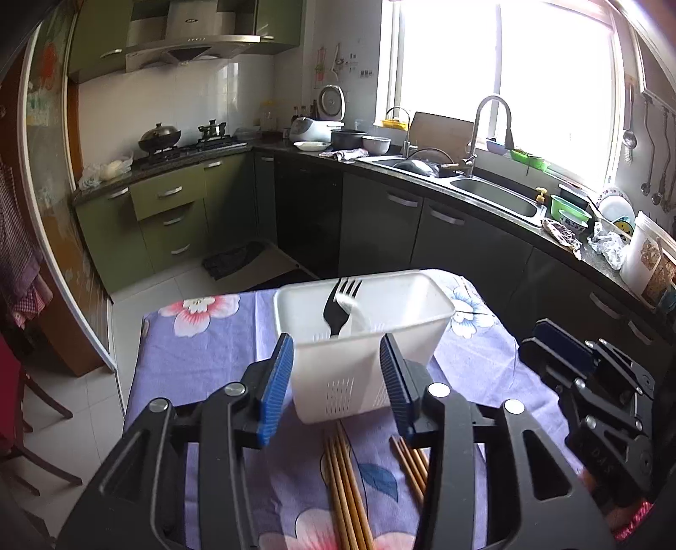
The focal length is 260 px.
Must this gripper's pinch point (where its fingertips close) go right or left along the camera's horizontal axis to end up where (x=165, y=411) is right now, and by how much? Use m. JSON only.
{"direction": "left", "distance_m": 0.055}

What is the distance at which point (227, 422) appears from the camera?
0.206 feet

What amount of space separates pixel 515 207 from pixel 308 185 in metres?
1.02

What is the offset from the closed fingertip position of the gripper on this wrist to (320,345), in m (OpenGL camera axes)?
(-0.010, -0.010, -0.039)

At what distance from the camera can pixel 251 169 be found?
162.7cm

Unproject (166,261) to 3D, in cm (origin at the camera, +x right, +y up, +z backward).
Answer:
(-117.0, 11.1, -152.4)

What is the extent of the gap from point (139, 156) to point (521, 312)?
96.59 inches

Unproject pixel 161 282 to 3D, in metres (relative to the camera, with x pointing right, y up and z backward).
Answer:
(-1.251, -0.036, -1.566)

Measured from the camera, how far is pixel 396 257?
1034 millimetres

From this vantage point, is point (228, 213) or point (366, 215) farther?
point (228, 213)

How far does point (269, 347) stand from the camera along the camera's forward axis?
351 mm

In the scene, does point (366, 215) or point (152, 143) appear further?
point (152, 143)

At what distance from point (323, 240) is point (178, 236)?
3.266ft

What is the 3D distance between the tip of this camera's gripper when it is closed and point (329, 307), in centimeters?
9.3

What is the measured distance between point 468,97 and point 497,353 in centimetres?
142.4

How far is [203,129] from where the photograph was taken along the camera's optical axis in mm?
1465

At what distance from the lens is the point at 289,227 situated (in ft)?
5.31

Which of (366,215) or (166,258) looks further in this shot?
(166,258)

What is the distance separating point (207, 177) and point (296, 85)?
41.79 inches

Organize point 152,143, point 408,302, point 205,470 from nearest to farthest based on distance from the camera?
point 205,470
point 408,302
point 152,143

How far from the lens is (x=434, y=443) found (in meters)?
0.06

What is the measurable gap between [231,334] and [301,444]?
0.20 m

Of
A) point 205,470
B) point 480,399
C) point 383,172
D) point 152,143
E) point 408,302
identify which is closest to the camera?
point 205,470

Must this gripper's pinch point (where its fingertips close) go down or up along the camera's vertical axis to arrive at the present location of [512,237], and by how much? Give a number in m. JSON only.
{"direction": "up", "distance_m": 0.153}

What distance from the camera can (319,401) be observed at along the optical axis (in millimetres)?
228

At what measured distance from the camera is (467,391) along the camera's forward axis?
296 mm

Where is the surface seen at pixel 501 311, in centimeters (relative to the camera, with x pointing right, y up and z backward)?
(56.0, -11.4, -74.4)
